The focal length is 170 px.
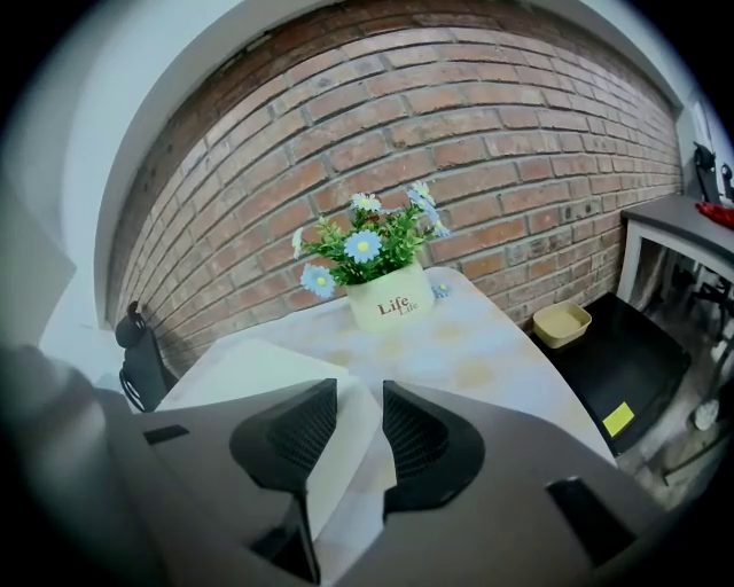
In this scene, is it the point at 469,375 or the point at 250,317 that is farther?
the point at 250,317

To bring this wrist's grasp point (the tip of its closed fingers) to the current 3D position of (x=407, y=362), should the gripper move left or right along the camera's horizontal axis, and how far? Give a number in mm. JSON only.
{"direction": "right", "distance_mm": 53}

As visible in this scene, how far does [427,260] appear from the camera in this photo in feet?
1.149

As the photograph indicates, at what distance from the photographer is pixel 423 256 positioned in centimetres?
34.6

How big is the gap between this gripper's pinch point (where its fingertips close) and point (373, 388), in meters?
0.076

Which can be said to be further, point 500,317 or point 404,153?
point 404,153

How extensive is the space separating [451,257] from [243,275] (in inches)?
19.71

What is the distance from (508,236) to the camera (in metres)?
0.308

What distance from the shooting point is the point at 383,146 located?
26.2 centimetres

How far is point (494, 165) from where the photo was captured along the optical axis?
0.824 feet

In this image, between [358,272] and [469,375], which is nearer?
[469,375]

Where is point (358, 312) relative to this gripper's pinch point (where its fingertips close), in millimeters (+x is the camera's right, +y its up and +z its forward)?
(-2, 28, 136)

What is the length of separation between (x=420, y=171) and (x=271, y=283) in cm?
41.2

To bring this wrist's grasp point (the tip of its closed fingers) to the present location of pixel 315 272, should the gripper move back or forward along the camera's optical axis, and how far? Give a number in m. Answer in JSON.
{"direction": "forward", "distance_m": 0.077}

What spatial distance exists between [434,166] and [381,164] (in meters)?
0.099

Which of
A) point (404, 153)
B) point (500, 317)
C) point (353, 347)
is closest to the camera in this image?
point (500, 317)

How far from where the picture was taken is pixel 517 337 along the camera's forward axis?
0.145 meters

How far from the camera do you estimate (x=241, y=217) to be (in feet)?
1.090

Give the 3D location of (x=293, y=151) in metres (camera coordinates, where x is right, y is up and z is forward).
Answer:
(-0.141, 0.282, 0.271)

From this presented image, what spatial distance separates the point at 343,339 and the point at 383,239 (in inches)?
6.31

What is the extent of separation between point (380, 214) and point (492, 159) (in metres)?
0.291

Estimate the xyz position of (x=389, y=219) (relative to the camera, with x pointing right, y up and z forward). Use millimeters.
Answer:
(30, 91, 199)

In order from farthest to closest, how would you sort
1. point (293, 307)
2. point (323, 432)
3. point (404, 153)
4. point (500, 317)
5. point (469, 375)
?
point (293, 307) → point (404, 153) → point (500, 317) → point (469, 375) → point (323, 432)

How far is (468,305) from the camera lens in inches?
8.60

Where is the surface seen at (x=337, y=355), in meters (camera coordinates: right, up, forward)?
(-0.038, -0.086, 0.236)

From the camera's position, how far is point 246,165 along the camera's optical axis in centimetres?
28.1

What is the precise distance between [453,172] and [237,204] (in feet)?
1.517
